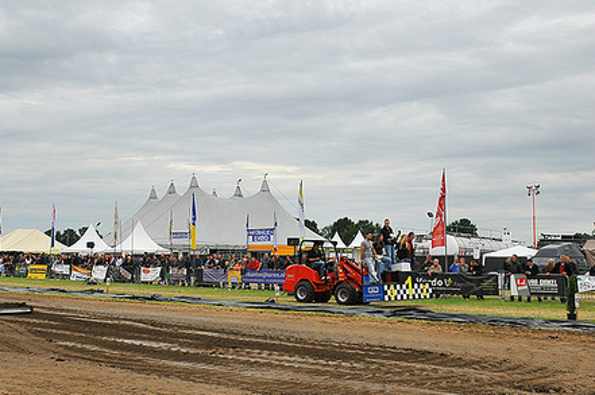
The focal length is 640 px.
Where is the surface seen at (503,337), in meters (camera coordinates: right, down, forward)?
(3.81, 2.61, 12.15)

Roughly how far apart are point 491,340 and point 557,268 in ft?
38.0

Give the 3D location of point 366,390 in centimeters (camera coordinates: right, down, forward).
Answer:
(76, 216, 718)

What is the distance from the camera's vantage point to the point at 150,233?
4903 cm

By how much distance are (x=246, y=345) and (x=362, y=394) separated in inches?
153

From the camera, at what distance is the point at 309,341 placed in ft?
36.7

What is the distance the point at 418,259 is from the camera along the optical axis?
134ft

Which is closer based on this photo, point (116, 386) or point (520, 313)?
point (116, 386)

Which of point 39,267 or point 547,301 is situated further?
point 39,267

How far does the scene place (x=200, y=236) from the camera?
45924mm

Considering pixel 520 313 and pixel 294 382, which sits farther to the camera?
pixel 520 313

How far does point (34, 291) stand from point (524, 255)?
95.3 ft

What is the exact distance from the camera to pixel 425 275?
22.5 meters

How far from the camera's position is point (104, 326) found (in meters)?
13.1

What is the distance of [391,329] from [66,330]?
6.58 metres

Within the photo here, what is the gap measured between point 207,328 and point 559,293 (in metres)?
13.0

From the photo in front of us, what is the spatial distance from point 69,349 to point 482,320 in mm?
9120

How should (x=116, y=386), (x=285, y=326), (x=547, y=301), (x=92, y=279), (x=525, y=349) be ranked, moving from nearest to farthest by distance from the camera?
(x=116, y=386) → (x=525, y=349) → (x=285, y=326) → (x=547, y=301) → (x=92, y=279)

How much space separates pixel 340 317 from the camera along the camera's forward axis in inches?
634

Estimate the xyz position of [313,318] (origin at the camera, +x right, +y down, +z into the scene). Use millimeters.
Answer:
(389, 2996, 15755)

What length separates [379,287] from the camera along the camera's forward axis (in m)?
19.3

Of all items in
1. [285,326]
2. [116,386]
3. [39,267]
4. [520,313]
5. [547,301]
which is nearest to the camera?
[116,386]

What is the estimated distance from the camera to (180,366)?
8582 millimetres
